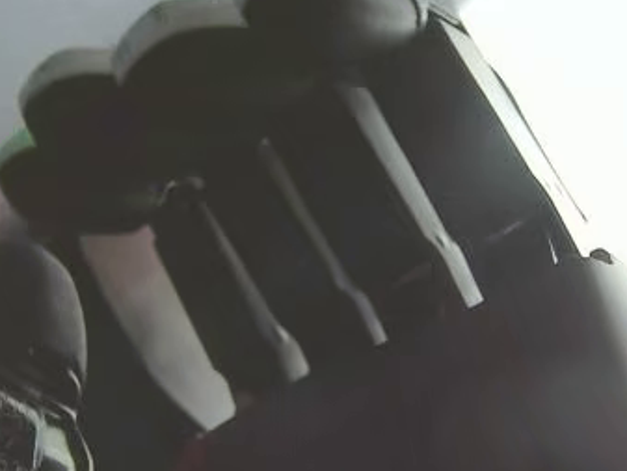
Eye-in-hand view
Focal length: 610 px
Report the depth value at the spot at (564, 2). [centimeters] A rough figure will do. about 34 cm
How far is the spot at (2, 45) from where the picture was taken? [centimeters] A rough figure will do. about 28 cm
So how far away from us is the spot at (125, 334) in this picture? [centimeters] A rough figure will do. about 55 cm
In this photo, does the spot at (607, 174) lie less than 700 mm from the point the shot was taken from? yes
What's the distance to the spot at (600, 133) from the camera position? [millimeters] about 372 mm
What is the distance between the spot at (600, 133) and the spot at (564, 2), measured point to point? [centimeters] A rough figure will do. about 8 cm
